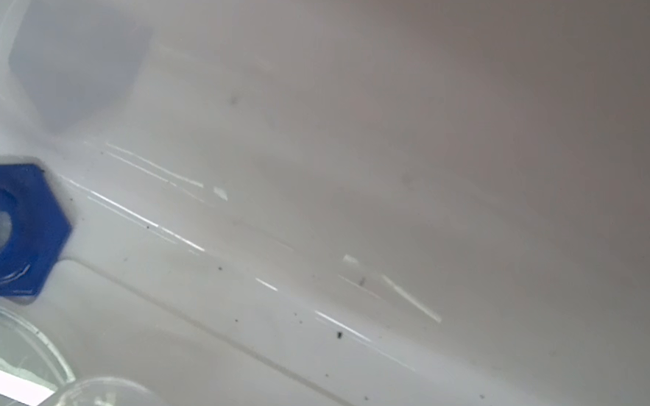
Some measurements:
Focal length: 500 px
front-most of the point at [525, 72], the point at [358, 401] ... The point at [358, 401]
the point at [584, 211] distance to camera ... 18.9 cm
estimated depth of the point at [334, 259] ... 16.6 cm
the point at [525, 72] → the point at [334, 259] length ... 8.3 cm
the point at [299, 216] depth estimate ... 16.5 cm
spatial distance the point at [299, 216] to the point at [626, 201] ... 10.4 cm
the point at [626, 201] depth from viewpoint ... 19.3 cm
